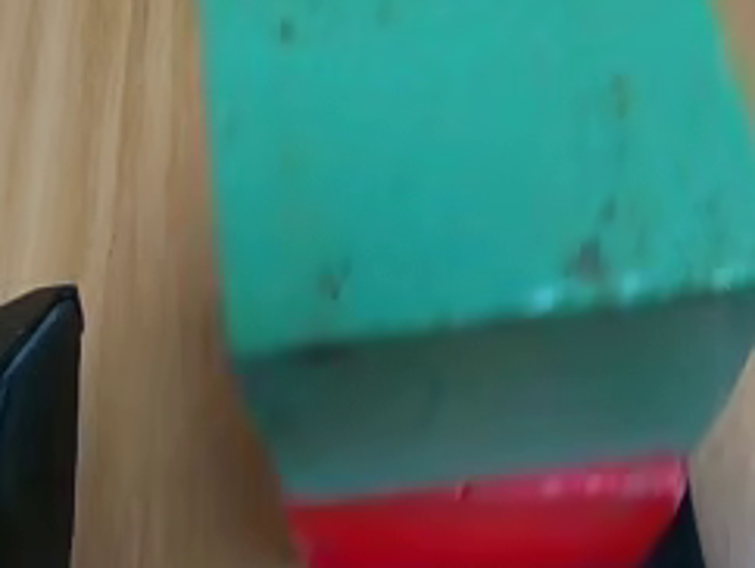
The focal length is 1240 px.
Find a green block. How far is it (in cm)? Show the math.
Position in the image: (478, 145)
Edges: (216, 213), (754, 140)
Size in pixels = √((754 − 216)² + (213 − 140)²) = 543 px
True size ≈ 3.9 cm
Depth = focal length × true size ÷ size in pixels = 1240 × 3.9 ÷ 543 = 8.9 cm
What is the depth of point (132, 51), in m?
0.20
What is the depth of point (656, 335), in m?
0.09
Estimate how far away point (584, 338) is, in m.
0.09
